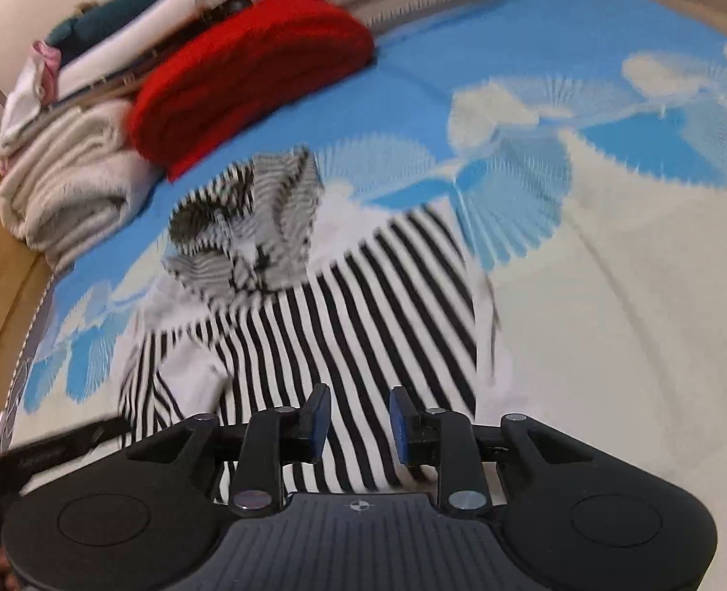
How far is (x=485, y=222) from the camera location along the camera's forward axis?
30.8 centimetres

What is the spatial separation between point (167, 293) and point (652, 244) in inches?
20.48

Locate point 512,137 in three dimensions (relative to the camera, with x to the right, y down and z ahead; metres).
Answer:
(0.166, -0.178, 0.358)

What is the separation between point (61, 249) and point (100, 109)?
46.7cm

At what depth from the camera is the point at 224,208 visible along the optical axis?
18.87 inches

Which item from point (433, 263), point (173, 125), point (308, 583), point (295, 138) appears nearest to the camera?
point (308, 583)

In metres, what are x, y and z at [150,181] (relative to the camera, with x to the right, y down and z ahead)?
(-0.534, -0.292, 0.772)

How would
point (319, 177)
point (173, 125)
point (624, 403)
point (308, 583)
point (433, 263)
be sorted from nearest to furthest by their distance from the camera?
1. point (308, 583)
2. point (624, 403)
3. point (433, 263)
4. point (319, 177)
5. point (173, 125)

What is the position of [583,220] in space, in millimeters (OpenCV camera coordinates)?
(184, -64, 262)

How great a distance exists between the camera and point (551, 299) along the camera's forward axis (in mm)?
239

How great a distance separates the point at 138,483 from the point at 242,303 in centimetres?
32.8

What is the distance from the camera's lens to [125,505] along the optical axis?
0.046 metres

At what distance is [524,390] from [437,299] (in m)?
0.087

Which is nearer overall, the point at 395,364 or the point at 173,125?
the point at 395,364

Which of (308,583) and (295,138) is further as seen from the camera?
(295,138)

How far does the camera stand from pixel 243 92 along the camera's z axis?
0.664m

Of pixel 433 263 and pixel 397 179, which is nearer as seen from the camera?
pixel 433 263

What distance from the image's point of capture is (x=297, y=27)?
567 millimetres

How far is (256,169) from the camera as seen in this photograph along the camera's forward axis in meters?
0.469

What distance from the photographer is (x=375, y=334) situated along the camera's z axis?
0.263 meters

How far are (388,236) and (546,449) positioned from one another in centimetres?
24.8

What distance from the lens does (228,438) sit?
85 mm

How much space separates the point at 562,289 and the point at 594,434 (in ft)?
0.357
